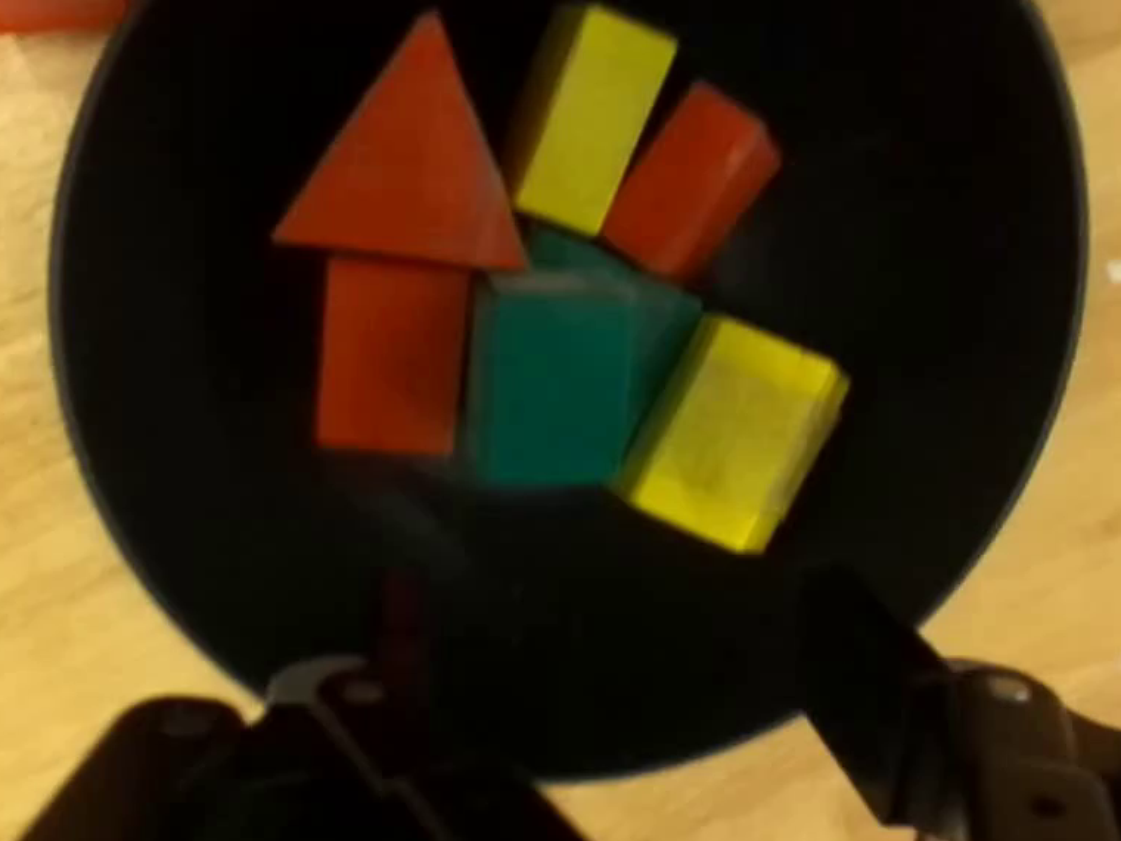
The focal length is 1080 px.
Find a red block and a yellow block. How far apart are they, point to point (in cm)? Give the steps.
Red block: at (707, 164), depth ≈ 20.1 cm
Yellow block: at (727, 447), depth ≈ 20.9 cm
Gap in the image plane ≈ 5.2 cm
Depth gap = 20.9 − 20.1 = 0.8 cm
Distance = √(gap in the image plane² + depth gap²) = √(5.2² + 0.8²) = 5.3 cm
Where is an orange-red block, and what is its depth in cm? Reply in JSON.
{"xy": [406, 194], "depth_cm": 18.7}
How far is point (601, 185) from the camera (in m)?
0.197
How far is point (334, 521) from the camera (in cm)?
23.5
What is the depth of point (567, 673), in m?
0.230
